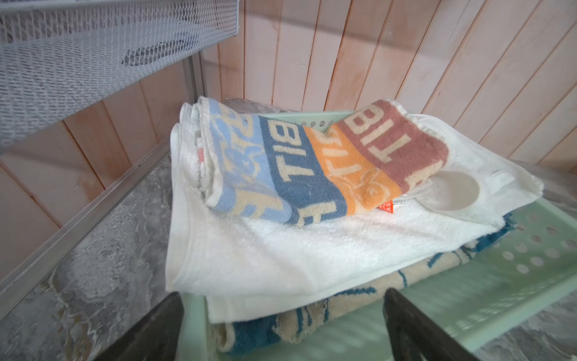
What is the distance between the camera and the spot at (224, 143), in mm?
175 mm.

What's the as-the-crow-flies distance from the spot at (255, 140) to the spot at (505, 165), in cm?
Somewhere around 28.3 cm.

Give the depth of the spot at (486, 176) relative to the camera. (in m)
Estimated at 0.221 m.

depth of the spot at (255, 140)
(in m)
I'd estimate 0.211 m.

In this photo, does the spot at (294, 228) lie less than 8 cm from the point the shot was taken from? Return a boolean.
False

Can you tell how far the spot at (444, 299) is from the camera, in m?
About 0.210 m.

